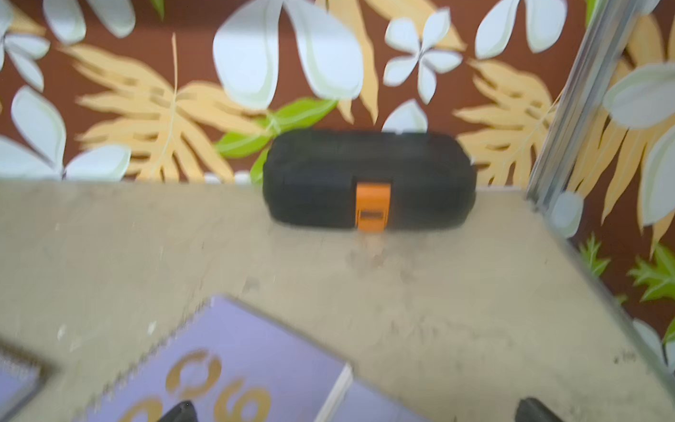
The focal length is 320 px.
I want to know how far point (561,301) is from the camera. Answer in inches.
About 11.4 inches from the camera.

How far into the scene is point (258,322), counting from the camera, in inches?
Roughly 10.5 inches.

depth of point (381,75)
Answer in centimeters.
The depth is 41.8 centimeters.

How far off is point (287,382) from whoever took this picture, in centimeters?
22.4 centimeters from the camera.

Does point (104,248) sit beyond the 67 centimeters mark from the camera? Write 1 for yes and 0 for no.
0

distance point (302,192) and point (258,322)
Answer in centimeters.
About 13.9 centimeters apart.

